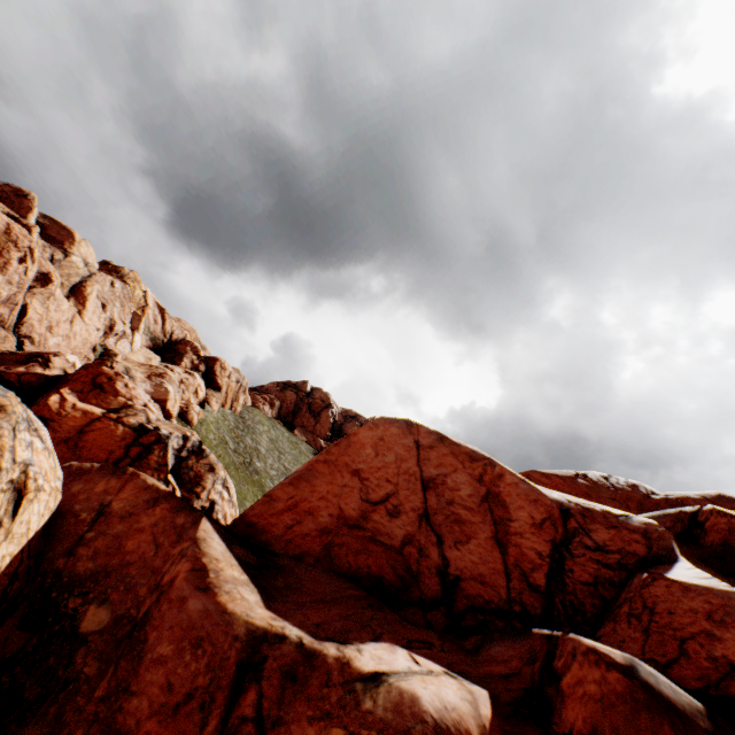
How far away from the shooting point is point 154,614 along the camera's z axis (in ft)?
31.1

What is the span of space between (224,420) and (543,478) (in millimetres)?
36591

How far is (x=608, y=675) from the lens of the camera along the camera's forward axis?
28.7 feet

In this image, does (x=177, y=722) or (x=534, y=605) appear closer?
(x=177, y=722)

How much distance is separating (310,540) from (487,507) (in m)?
9.19

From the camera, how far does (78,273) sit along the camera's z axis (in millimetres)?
25609

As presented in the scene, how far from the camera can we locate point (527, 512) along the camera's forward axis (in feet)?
59.5

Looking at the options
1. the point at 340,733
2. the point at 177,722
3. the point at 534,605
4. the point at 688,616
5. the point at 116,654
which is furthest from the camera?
the point at 534,605

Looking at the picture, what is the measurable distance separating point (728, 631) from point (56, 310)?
34.7 m

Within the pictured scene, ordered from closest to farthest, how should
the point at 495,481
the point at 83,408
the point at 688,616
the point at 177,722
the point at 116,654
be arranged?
the point at 177,722 < the point at 116,654 < the point at 688,616 < the point at 83,408 < the point at 495,481

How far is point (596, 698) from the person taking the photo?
869 centimetres

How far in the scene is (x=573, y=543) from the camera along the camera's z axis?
16922mm

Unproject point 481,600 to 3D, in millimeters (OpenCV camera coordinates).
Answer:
(5135, 10451, 16516)

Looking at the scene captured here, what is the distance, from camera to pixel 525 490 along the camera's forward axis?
744 inches

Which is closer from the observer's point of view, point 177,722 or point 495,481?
point 177,722

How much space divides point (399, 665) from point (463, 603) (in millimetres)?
9180

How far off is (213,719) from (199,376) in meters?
42.4

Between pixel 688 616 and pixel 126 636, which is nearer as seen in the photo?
pixel 126 636

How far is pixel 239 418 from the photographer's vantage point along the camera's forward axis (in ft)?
169

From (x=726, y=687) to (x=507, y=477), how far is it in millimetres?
10264

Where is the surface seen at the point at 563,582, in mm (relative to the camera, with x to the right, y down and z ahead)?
(8467, 9311, 15891)

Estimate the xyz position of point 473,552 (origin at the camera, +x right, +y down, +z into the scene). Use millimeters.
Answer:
(5135, 8966, 17766)

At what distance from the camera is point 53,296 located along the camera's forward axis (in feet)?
74.6
